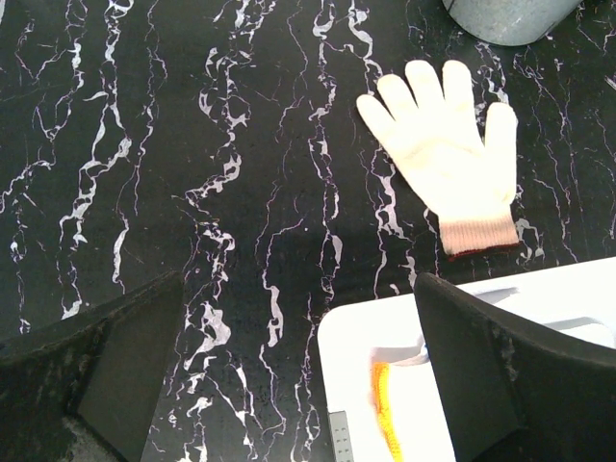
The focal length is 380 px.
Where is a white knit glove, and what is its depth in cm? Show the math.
Position in the image: (460, 173)
Opposite edges: (407, 65), (517, 242)
Apparent size = √((517 - 407)² + (242 - 65)²) = 208 px
Actual size ≈ 21.1 cm
Distance = focal length × actual size / apparent size = 380 × 21.1 / 208 = 38.5 cm
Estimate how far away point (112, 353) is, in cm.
9.5
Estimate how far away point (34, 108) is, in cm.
36.8
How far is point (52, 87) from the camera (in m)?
0.374
